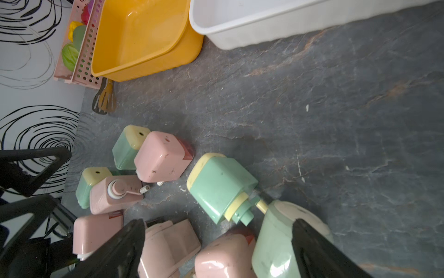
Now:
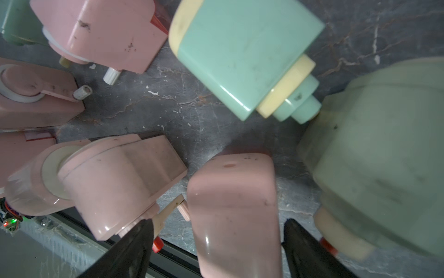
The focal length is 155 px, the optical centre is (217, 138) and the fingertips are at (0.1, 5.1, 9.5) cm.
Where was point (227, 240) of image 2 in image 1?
out of view
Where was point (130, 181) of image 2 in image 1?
[165, 253]
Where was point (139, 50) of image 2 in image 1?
[176, 171]
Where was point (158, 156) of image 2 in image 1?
[182, 235]
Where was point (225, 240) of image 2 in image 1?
out of view
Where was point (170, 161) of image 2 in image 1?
[189, 239]
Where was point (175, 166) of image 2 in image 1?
[192, 243]
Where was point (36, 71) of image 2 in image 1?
[125, 180]
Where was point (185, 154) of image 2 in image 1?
[200, 233]
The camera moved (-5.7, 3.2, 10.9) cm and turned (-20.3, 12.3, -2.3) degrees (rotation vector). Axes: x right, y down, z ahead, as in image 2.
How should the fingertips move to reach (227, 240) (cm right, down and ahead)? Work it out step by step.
Same point in image 1: out of view, so can't triangulate
Depth ≈ 8.4 cm
Right of the camera ≈ 0.6 cm
Down from the camera ≈ 5.2 cm
From the fingertips = (right, down, depth) - fingertips = (0.6, 5.2, 8.4) - (0.1, 5.1, 9.5) = (0.5, 0.1, -1.1) cm
Between the fingers? yes
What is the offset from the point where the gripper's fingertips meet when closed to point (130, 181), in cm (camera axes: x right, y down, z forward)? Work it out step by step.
Same point in image 1: (165, 253)
Lens distortion: small
With the camera's turn undone = (165, 253) rotated by (20.3, -12.3, 2.3) degrees = (134, 187)
Shift in y = 187 - 181 = 6 px, too small to triangulate
Depth ≈ 11.5 cm
Right of the camera ≈ -6.4 cm
Down from the camera ≈ 2.9 cm
From the fingertips = (right, down, depth) - fingertips = (-6.4, 2.9, 11.5) - (0.1, 5.1, 9.5) = (-6.5, -2.2, 2.0) cm
Between the fingers? no
